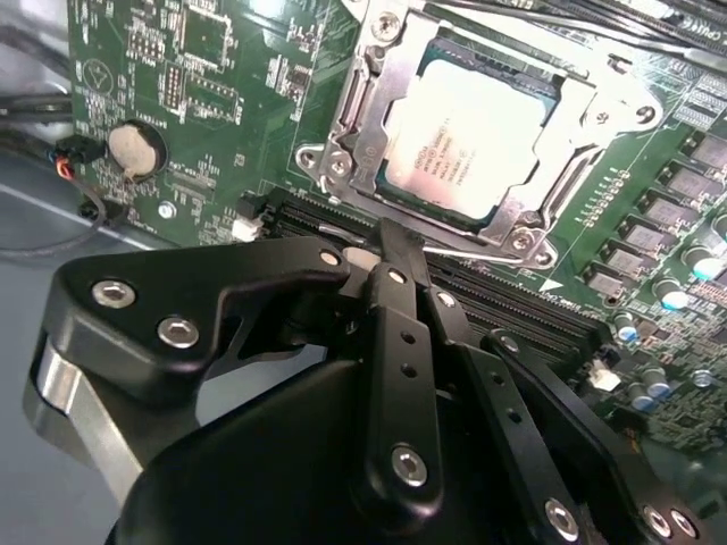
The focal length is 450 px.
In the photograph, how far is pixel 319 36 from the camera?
0.473ft

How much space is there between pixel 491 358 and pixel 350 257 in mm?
50

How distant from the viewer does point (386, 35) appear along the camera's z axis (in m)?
0.14

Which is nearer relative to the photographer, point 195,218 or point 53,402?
point 53,402

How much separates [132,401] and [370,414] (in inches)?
1.47

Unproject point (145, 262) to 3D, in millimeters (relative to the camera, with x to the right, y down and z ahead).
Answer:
(-40, -1, 82)

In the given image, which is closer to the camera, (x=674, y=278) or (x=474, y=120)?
(x=474, y=120)

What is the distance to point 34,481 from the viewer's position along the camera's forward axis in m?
0.12

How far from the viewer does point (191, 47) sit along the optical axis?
6.09 inches

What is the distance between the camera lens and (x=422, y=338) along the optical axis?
9.8 cm

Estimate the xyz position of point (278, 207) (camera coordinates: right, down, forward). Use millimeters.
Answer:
(-31, -23, 171)

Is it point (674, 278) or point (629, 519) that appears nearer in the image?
point (629, 519)

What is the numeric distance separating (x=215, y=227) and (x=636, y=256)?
6.42 inches

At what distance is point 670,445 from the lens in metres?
0.20

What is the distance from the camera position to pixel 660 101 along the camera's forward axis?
133 mm

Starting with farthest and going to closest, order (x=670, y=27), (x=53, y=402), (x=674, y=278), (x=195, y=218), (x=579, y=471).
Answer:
(x=195, y=218) > (x=674, y=278) > (x=670, y=27) > (x=579, y=471) > (x=53, y=402)

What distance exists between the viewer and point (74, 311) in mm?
67

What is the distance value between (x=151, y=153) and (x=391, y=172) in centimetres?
9.4

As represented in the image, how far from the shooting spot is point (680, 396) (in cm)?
18.9

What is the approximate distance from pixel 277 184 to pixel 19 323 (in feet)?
0.33

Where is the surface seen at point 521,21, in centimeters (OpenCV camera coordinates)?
(4.6, -7.2, 12.9)

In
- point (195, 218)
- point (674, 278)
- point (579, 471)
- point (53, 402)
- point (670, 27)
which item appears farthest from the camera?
point (195, 218)

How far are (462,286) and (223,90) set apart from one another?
0.382 feet
